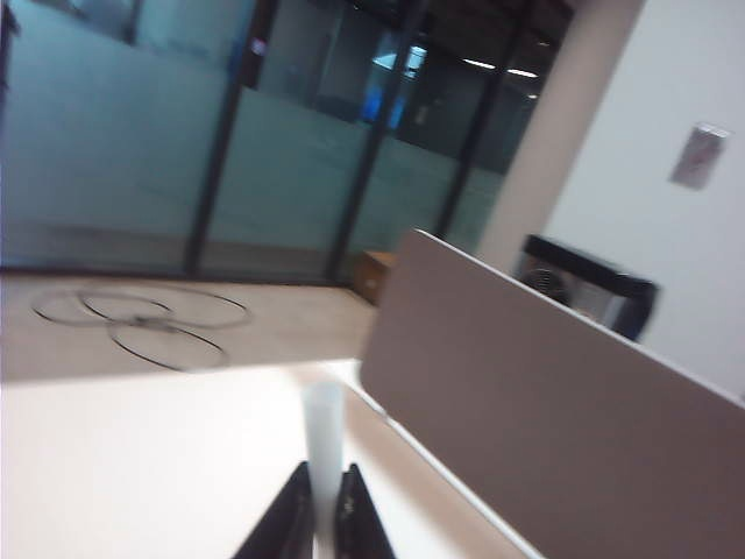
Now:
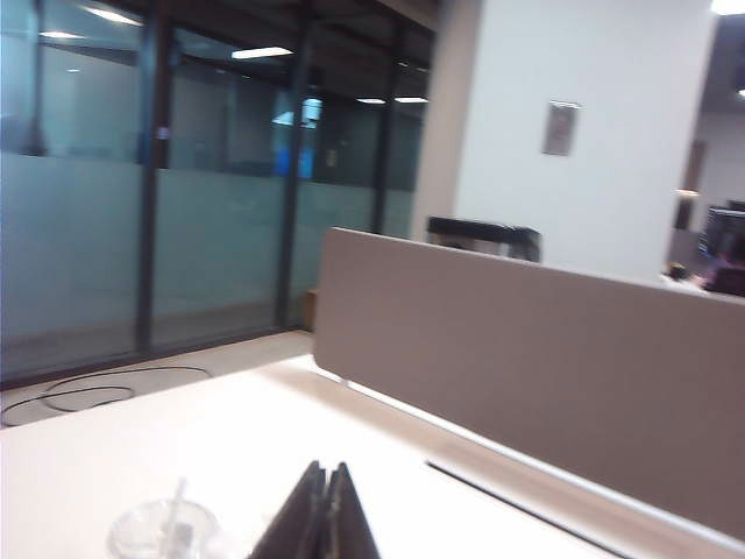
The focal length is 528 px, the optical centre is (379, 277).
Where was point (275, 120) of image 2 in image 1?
[375, 60]
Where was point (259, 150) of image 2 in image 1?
[352, 91]
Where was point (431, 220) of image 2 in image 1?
[529, 239]
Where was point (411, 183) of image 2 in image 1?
[502, 165]
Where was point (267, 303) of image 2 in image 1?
[321, 251]
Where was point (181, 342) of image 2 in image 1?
[227, 271]
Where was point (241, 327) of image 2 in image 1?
[289, 270]
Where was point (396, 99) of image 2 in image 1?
[508, 70]
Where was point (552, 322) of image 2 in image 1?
[686, 459]
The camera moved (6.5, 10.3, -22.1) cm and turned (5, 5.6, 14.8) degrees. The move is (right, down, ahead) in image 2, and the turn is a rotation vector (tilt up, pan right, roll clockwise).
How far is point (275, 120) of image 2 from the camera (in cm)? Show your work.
Same point in image 1: (375, 60)
Lens distortion: small
Corrected for the turn = (375, 60) rotated by (-5, -5.6, -14.8) degrees = (276, 124)
Parallax in y = 124 - 120 = 4 px, too small to triangulate
Depth ≈ 356.4 cm
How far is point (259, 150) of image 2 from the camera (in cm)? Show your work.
Same point in image 1: (352, 91)
Lens distortion: small
Corrected for the turn = (352, 91) rotated by (-5, -5.6, -14.8) degrees = (261, 158)
Parallax in y = 158 - 150 = 8 px, too small to triangulate
Depth ≈ 350.5 cm
